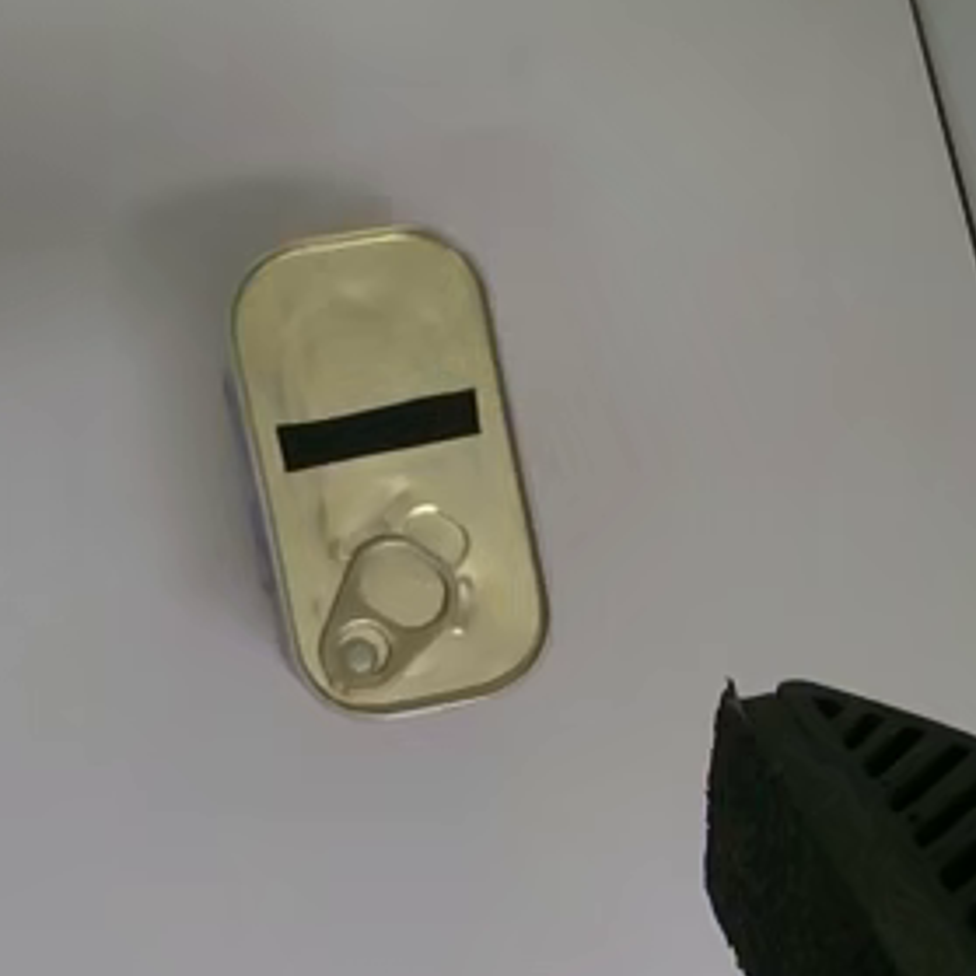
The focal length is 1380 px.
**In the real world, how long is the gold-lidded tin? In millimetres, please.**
99 millimetres

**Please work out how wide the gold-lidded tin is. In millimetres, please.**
55 millimetres

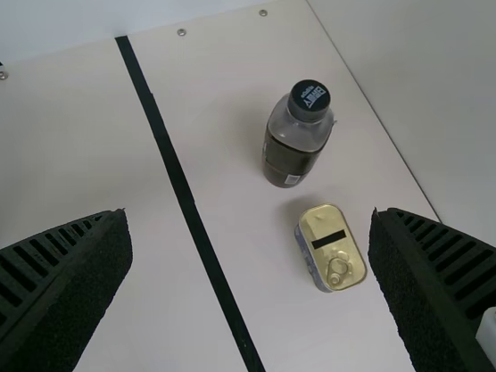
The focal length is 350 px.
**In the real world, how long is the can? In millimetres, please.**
100 millimetres

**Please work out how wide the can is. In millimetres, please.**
61 millimetres

